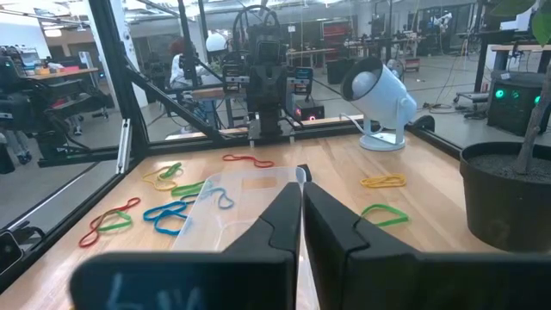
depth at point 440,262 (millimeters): 35
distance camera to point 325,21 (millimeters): 3725
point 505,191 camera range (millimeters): 288
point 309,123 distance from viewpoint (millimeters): 835
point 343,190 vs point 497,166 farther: point 343,190
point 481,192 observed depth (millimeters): 310
